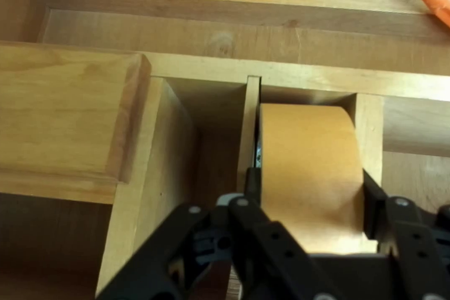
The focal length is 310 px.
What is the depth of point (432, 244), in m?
0.092
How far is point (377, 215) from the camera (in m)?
0.132
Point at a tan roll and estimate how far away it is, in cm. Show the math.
Position in the image: (312, 175)
Edge pixels: (261, 178), (362, 178)
Size in pixels = 362 - 261 = 101 px
True size ≈ 4.9 cm
Depth = focal length × true size / size in pixels = 310 × 4.9 / 101 = 15.0 cm
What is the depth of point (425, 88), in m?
0.200
